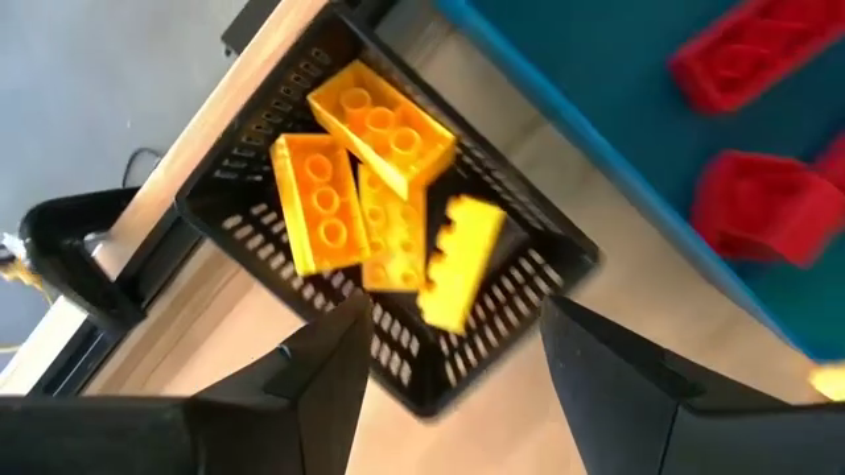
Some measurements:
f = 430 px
Would the gripper's fingertips need to travel 0.08 m or less in a straight line to reach the black basket at (429, 362)? (yes/no)
Answer:
No.
Does the gripper's pointing line miss the yellow block at (468, 236) by more than 0.03 m? (yes/no)
Answer:
No.
Advancing 0.04 m: do the gripper fingertips pass the yellow block at (468, 236)? (yes/no)
Answer:
No.
